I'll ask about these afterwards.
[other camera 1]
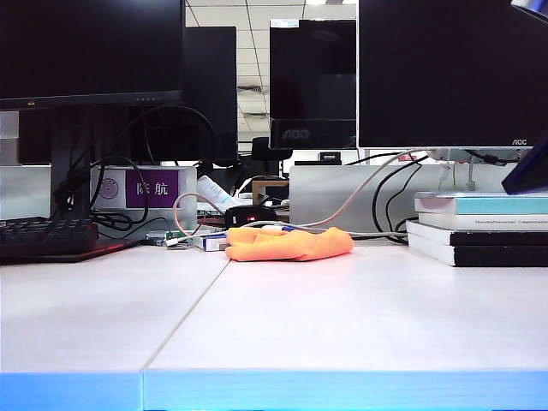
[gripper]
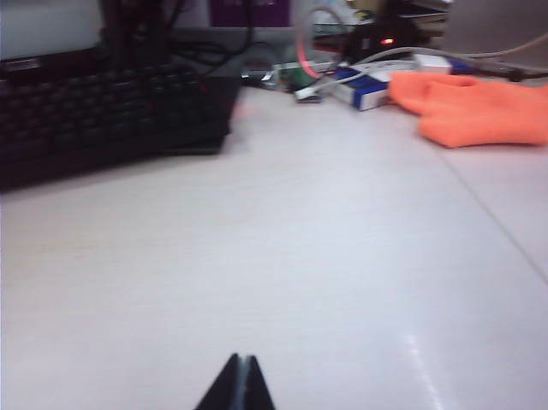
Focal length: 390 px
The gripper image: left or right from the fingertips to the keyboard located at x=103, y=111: left
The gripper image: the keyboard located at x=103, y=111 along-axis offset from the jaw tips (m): 0.322
